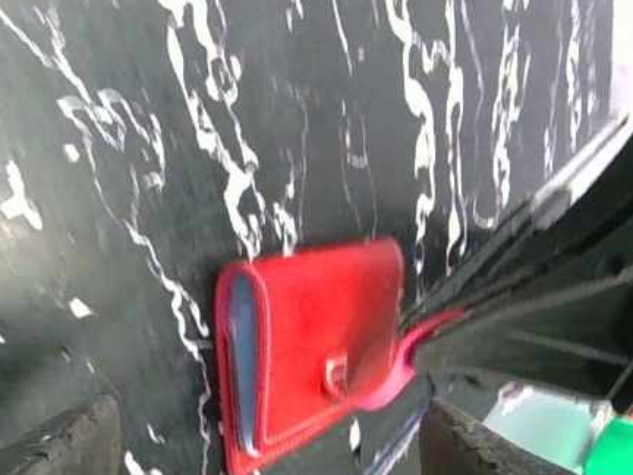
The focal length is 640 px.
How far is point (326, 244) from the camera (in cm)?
27.2
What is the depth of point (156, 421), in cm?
21.2
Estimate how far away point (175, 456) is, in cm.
22.1
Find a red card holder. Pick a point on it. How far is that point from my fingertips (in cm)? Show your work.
Where the fingertips would meet: at (267, 404), depth: about 14.9 cm
Red card holder: at (326, 289), depth: about 24.4 cm
Forward = object depth - fingertip depth = 24.4 - 14.9 = 9.5 cm
Right of the fingertips: about 2.1 cm
Down from the fingertips: about -3.3 cm
Straight-line distance = sqrt(forward^2 + right^2 + down^2) = sqrt(9.5^2 + 2.1^2 + (-3.3)^2) = 10.3 cm
